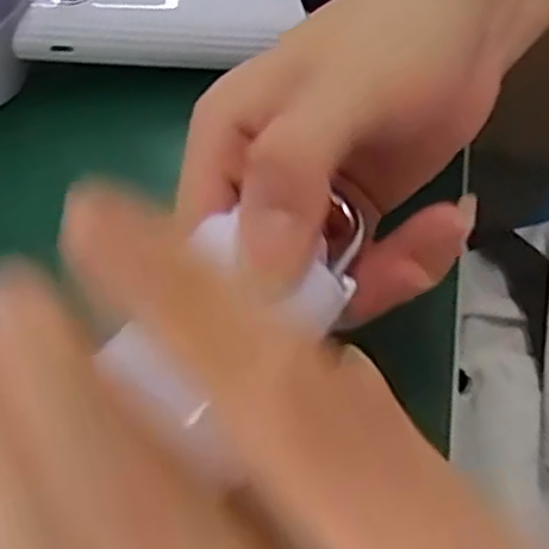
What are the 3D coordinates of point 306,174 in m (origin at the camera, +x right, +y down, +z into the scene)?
(0.007, -0.023, 0.169)

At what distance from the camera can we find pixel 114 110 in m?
0.292

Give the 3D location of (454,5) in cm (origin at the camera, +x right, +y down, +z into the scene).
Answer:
(4.8, -7.3, 20.0)

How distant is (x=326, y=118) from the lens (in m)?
0.173

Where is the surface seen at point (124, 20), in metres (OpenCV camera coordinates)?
(-0.058, -0.099, 0.270)

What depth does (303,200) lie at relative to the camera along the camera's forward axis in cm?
16.7

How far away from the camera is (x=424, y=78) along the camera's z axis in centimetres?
18.6

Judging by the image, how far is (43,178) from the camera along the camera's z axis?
28.7 cm

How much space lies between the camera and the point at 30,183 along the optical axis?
28.5 centimetres

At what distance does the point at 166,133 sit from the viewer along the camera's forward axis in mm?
299

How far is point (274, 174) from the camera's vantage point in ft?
0.552

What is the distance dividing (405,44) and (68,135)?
0.508ft

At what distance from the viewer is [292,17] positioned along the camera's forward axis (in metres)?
0.300
